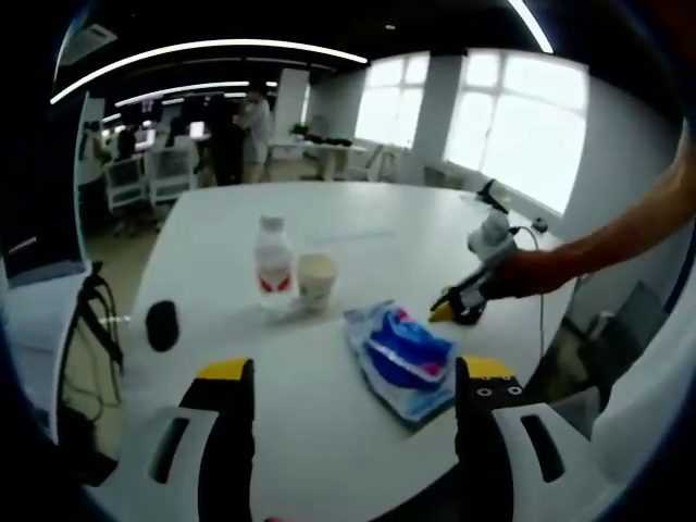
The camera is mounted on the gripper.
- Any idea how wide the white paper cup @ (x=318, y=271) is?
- It measures about 58 mm.
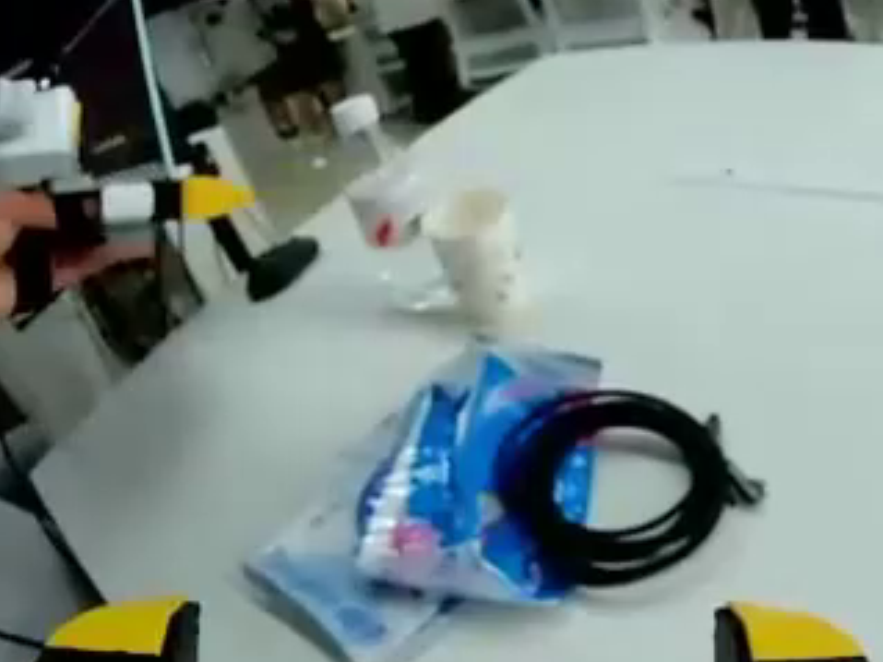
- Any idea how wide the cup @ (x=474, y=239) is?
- It measures about 57 mm.
